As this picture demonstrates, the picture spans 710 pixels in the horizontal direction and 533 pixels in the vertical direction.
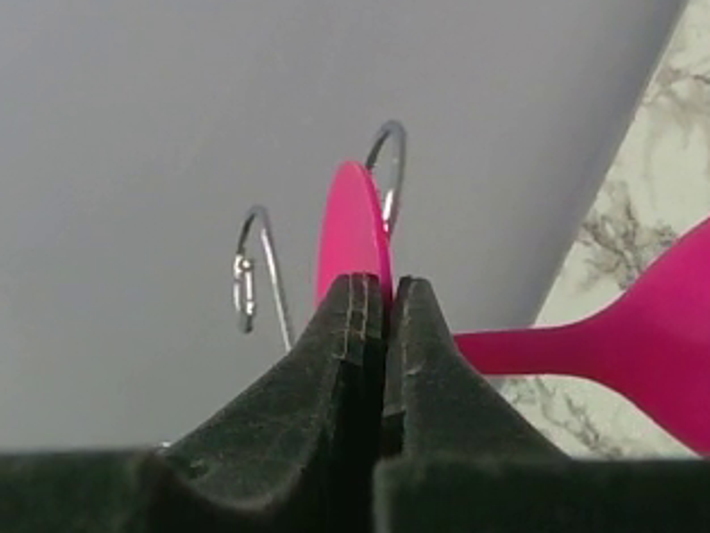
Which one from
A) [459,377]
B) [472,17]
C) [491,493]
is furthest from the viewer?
[472,17]

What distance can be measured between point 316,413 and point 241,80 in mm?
604

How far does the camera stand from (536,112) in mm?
734

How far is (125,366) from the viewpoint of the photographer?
2.430 ft

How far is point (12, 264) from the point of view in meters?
0.683

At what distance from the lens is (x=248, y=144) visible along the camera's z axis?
68.8 cm

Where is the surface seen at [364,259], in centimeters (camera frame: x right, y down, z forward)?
(0.2, -0.1, 16.4)

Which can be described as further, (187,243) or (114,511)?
(187,243)

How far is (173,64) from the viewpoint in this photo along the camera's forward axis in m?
0.651

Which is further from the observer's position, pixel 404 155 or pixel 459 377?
pixel 404 155

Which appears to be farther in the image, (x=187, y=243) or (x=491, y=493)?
(x=187, y=243)

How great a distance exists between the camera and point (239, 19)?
64.8 cm

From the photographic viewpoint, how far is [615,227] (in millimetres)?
690

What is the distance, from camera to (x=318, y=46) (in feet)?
2.198

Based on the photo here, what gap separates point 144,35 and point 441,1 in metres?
0.226

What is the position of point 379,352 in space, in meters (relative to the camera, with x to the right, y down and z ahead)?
(0.003, 0.010, 0.110)

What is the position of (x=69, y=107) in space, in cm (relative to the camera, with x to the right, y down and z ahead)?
(-20.4, -11.5, 64.6)

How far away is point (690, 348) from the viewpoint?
0.172m

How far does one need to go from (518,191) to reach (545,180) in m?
0.027

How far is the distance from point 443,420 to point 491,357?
9.4cm

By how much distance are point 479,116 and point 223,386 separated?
311 millimetres

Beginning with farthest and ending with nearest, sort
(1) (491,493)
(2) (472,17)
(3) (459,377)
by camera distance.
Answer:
(2) (472,17) > (3) (459,377) > (1) (491,493)

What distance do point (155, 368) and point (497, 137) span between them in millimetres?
339
